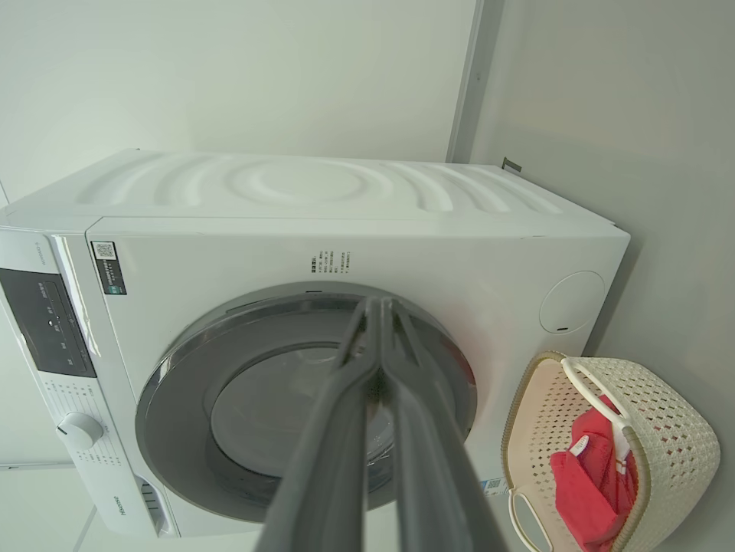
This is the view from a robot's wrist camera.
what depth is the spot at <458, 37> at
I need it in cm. 64.0 cm.
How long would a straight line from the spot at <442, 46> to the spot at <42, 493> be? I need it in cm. About 136.2 cm, straight-line.
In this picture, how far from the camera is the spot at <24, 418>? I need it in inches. It's roughly 33.4 in from the lens.
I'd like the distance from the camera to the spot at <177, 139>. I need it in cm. About 64.9 cm from the camera.
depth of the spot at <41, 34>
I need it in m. Its depth is about 0.547 m.
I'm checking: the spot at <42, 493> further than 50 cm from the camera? yes
